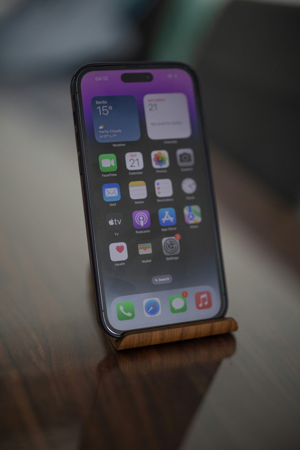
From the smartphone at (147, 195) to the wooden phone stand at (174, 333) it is 3 inches.
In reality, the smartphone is 3 inches wide.
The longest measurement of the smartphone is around 6 inches.
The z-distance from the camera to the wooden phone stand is 12 inches.
